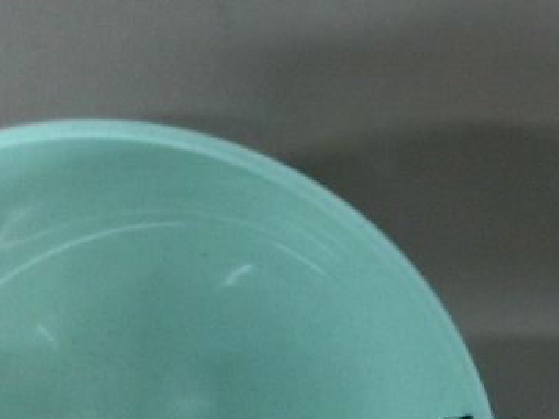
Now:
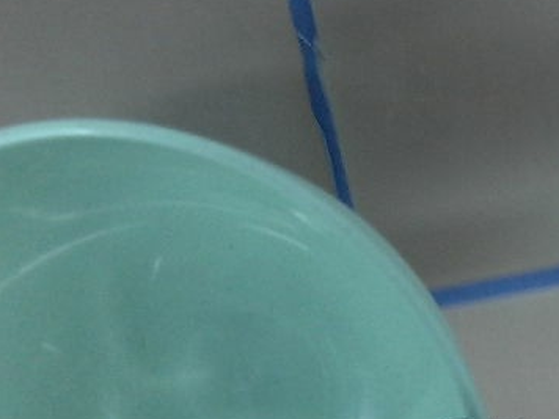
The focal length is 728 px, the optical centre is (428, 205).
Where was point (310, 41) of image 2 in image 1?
out of view
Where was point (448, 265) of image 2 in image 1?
out of view
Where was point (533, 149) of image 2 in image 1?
out of view
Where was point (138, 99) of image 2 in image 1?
out of view
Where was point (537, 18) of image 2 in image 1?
out of view
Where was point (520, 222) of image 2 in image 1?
out of view
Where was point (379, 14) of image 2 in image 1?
out of view
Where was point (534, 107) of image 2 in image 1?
out of view
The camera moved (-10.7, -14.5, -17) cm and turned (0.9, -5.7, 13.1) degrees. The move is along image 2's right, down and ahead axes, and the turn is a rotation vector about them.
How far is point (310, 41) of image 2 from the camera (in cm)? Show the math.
Match in image 1: out of view, so can't triangulate
Estimated depth ≈ 34.2 cm
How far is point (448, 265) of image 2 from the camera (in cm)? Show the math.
Match in image 1: out of view, so can't triangulate
Estimated depth ≈ 35.2 cm
